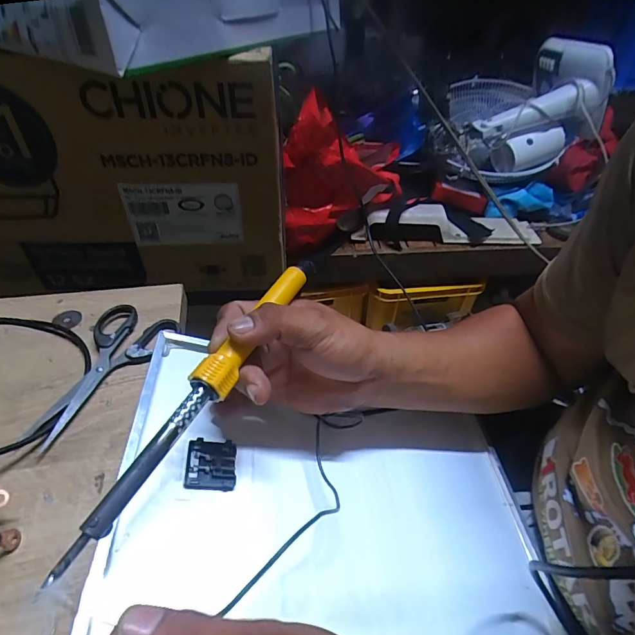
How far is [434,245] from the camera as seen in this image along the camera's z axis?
110.0 centimetres

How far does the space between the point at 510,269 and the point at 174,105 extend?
1.018 metres

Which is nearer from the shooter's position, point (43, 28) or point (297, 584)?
point (297, 584)

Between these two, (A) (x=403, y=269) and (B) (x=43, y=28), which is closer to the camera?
(B) (x=43, y=28)

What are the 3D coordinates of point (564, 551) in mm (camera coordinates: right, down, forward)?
(194, 183, 311)

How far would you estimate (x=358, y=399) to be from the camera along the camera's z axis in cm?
31.2

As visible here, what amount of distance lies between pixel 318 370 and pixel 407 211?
877 mm

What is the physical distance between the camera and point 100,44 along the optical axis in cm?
33.4

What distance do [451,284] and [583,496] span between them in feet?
3.055

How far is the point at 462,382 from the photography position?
1.152 ft

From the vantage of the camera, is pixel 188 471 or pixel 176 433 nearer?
pixel 176 433

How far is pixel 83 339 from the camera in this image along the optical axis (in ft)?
1.216

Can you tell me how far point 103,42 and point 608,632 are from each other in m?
0.581

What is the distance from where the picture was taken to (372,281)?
1.174m

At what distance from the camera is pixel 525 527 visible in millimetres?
370

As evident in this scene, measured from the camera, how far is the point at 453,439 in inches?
16.33

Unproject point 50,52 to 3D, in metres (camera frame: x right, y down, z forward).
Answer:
(-0.238, -0.237, 0.359)

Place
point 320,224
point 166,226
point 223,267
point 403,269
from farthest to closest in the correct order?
point 403,269 → point 320,224 → point 223,267 → point 166,226

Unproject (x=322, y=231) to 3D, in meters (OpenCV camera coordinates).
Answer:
(0.014, -0.220, 1.018)

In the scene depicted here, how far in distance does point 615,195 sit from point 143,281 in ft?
1.940

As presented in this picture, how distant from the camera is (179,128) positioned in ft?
1.565

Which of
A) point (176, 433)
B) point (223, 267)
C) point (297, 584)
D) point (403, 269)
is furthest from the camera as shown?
point (403, 269)

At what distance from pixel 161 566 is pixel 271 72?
45.5 cm
